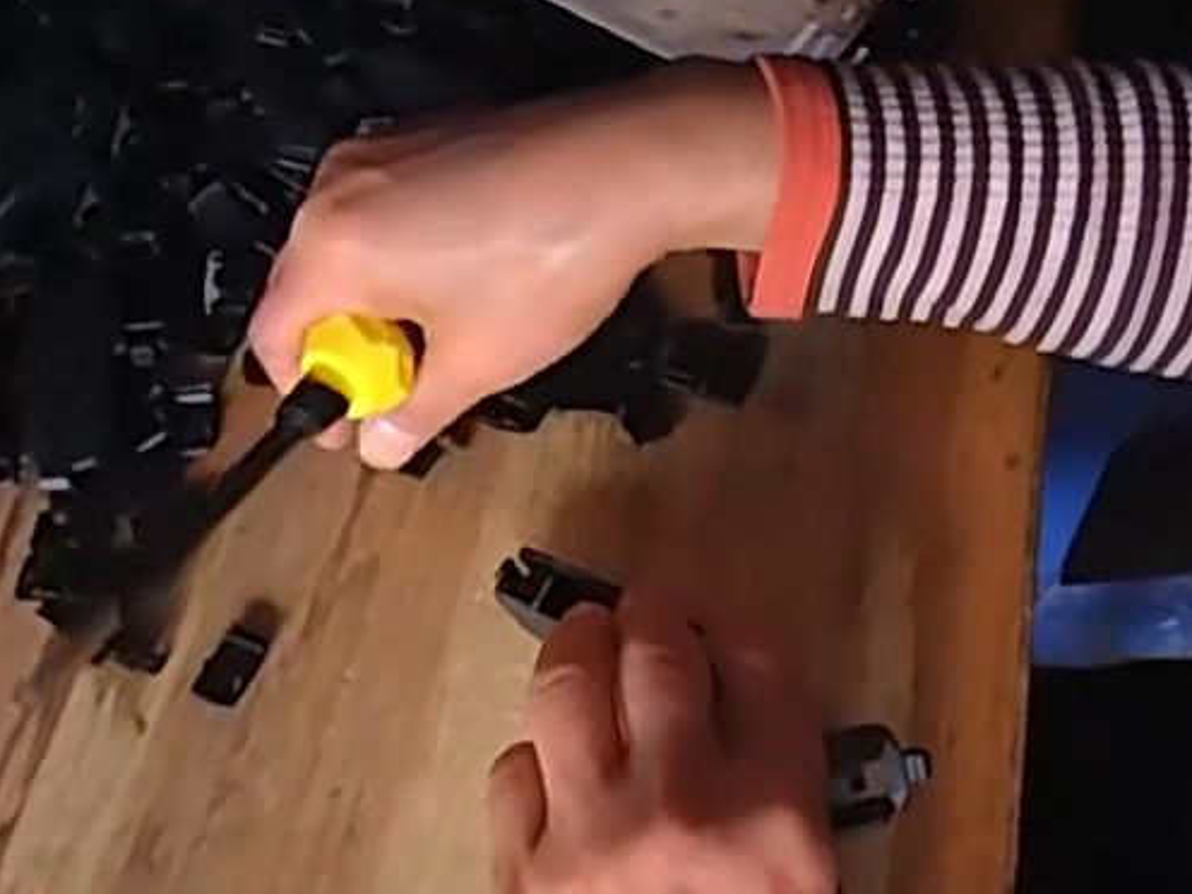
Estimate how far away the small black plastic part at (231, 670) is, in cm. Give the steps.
Opposite edges: (253, 630), (209, 703)
Real span ≈ 2.1 cm
Span in pixels = sqrt((253 - 209)^2 + (703 - 630)^2) = 85 px
Focal length ≈ 1430 px
Distance from the camera = focal length * real span / span in pixels = 1430 * 2.1 / 85 = 35.3 cm
